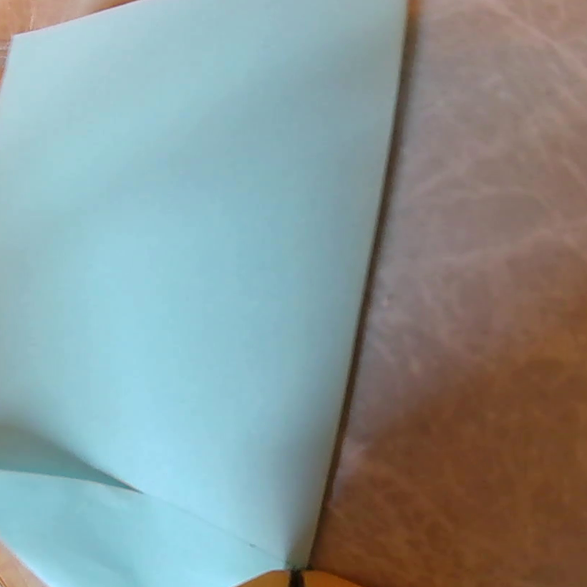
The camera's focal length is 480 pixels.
tool tip to the paper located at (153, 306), distance please
I need it in inches. Return JSON.
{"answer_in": 2.4}
